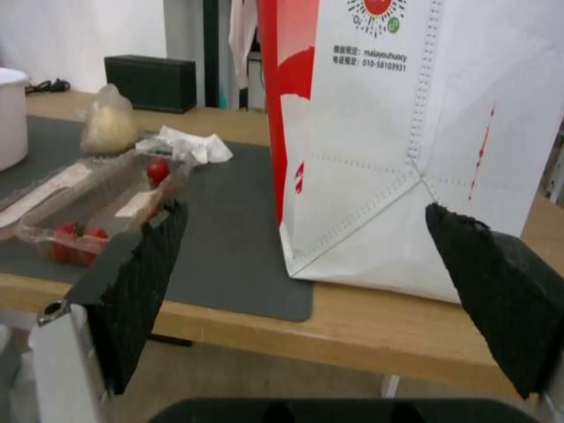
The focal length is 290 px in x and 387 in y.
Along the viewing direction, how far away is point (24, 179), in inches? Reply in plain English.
In this image, the depth of point (24, 179) is roughly 15.5 inches.
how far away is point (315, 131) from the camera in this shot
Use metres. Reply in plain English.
The camera sees point (315, 131) at a depth of 0.248 metres.
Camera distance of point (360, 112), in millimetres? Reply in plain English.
The estimated depth of point (360, 112) from the camera is 234 millimetres.
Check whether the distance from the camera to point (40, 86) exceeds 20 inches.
yes
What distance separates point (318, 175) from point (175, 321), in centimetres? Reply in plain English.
As the crow flies, point (318, 175) to point (175, 321) is 16.0 centimetres.
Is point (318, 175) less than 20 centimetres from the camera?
no
